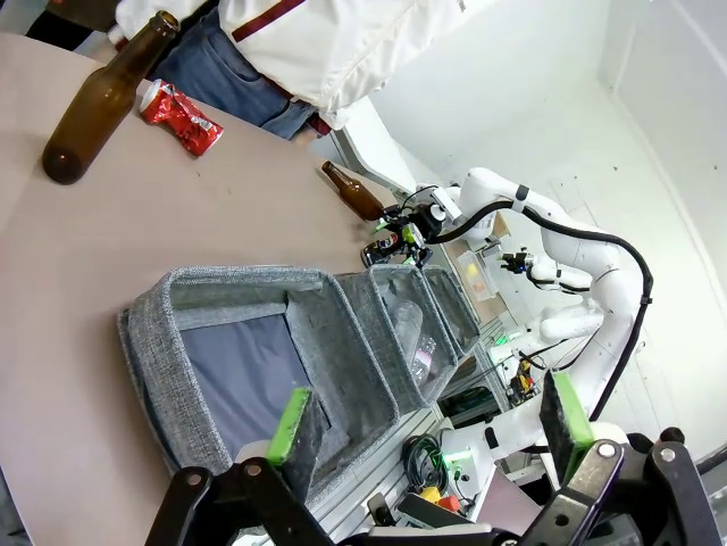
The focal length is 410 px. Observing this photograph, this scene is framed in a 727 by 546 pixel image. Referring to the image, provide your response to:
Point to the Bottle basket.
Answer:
(148, 329)

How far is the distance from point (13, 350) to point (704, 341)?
389.0 centimetres

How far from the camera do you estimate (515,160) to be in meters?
3.546

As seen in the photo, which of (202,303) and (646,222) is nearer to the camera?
(202,303)

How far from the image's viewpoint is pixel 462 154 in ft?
12.506

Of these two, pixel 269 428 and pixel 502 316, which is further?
pixel 502 316

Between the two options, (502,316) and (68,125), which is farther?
(502,316)

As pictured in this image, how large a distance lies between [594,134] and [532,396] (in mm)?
2405

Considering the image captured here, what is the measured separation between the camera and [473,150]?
375.6 centimetres

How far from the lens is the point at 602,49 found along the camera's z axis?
2618 millimetres

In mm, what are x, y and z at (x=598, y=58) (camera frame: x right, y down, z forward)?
(1979, -1859, 2728)

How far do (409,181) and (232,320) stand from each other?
4.634 feet

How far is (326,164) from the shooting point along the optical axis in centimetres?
88.7

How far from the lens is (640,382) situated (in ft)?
9.334

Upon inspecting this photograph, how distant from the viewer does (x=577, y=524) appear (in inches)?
2.46

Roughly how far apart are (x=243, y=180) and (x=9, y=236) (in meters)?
0.401

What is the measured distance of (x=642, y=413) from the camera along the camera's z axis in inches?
110.47

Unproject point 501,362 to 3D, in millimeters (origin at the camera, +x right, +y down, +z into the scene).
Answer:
(708, 426, 2008)
